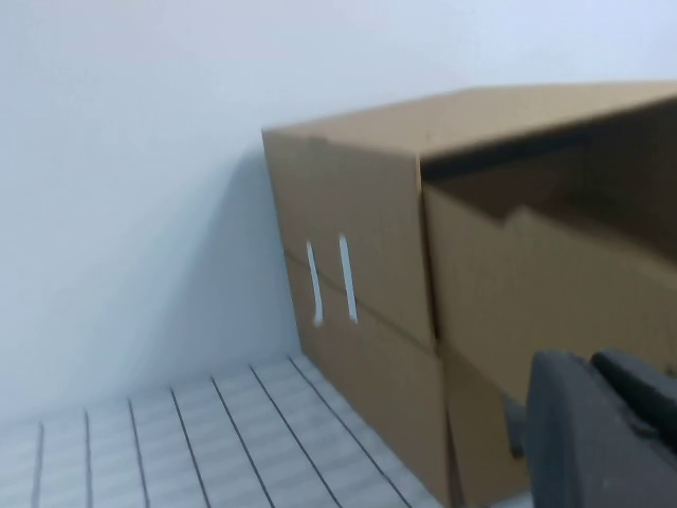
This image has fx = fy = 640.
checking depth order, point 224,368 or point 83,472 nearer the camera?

Point 83,472 is in front.

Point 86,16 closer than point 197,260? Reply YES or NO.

YES

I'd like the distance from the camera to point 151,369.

Roughly 680 mm.

